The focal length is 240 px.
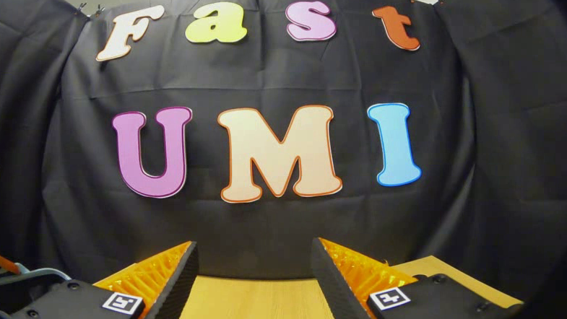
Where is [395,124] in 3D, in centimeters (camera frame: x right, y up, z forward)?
(41.6, 13.6, 77.3)

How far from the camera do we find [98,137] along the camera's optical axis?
0.646m

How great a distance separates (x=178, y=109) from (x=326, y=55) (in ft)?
1.905

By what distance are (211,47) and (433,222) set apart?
3.873 feet

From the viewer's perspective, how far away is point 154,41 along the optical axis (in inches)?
27.63

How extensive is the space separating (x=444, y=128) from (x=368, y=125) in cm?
37.2

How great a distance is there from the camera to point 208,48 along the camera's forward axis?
2.400 ft

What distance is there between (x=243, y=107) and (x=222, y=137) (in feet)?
0.433

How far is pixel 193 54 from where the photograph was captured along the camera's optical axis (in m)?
0.721

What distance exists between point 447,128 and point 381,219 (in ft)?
1.640

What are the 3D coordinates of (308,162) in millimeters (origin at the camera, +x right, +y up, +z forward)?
(82, -13, 743)

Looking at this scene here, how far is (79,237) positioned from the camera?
62.0cm

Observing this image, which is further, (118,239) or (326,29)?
(326,29)

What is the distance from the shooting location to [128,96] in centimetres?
67.0

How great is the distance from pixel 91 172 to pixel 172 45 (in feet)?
2.099

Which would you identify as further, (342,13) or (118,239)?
(342,13)

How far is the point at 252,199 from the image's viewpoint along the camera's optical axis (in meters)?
0.717

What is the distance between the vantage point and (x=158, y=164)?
67.6cm

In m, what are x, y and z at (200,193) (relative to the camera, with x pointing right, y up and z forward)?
(-0.263, -0.129, 0.700)

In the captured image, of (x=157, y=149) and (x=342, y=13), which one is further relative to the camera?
(x=342, y=13)

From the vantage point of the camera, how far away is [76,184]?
24.56 inches
